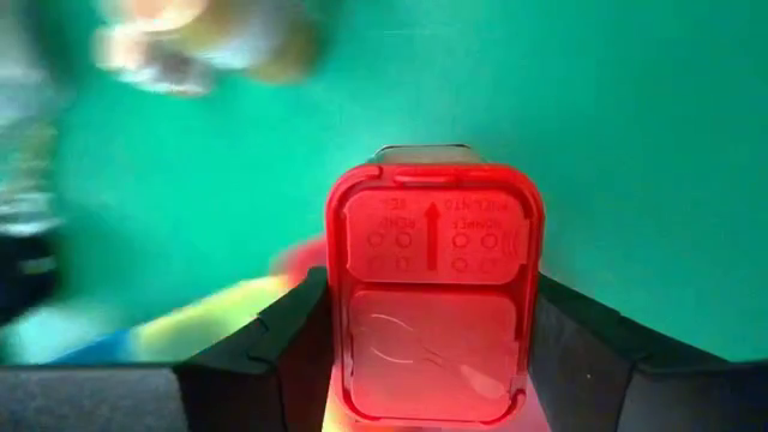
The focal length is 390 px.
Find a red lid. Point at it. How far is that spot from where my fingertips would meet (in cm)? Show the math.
Where the fingertips would meet: at (423, 287), depth ≈ 11.0 cm
Red lid: at (436, 226), depth ≈ 8.2 cm
Forward = object depth − fingertip depth = 8.2 − 11.0 = -2.8 cm
Right of the fingertips ≈ 0.0 cm
Down from the fingertips ≈ -1.8 cm
Total distance = √(forward² + right² + down²) = √((-2.8)² + 0.0² + (-1.8)²) = 3.3 cm
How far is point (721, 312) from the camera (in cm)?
21.7
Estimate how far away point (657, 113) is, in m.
0.22
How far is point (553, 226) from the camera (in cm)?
24.0
